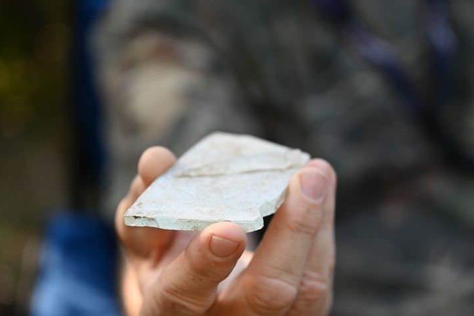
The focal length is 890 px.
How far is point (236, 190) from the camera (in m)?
0.356
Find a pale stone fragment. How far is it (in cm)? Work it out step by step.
Location: (219, 185)
Opposite edges: (124, 216), (309, 156)
Span in pixels = √((309 - 124)² + (216 - 156)²) = 194 px
True span ≈ 7.8 cm
Distance from the camera = focal length · true span / span in pixels = 890 · 7.8 / 194 = 35.8 cm
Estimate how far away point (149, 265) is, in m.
0.373
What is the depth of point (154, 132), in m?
0.466
